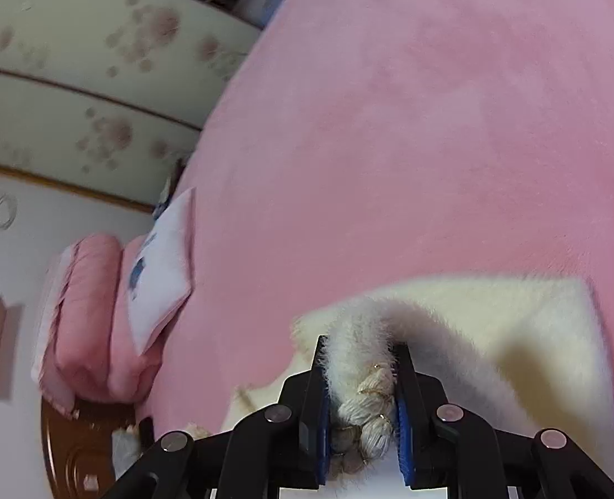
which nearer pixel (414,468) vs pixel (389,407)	pixel (414,468)
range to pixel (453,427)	63 mm
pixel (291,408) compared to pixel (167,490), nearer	pixel (167,490)
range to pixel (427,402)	75 mm
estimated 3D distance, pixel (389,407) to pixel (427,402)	11 mm
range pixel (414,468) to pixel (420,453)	4 mm
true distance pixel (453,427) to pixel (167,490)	61 mm
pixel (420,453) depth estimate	61 mm
